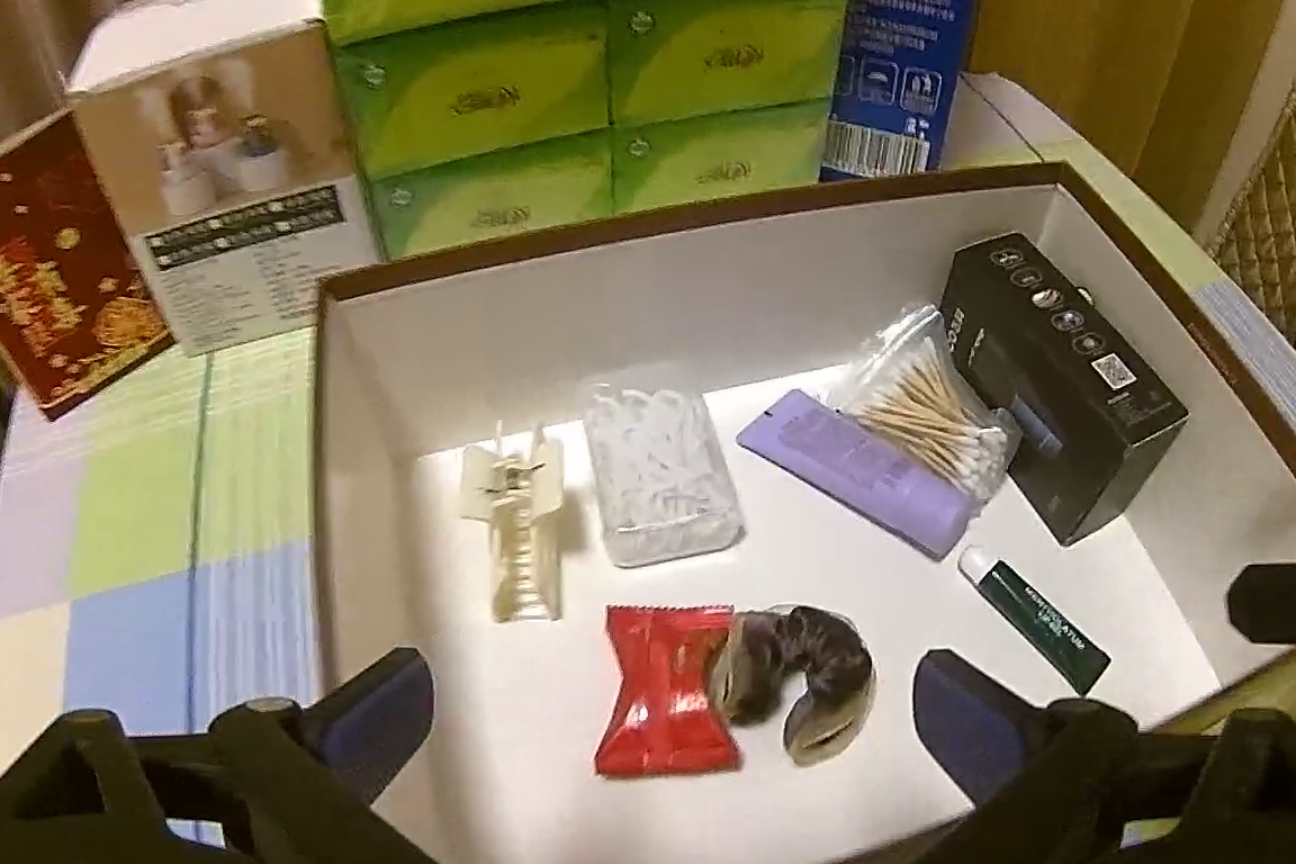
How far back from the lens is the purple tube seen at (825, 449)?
15.0 inches
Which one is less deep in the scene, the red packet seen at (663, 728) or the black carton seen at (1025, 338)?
the red packet
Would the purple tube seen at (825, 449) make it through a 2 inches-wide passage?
yes
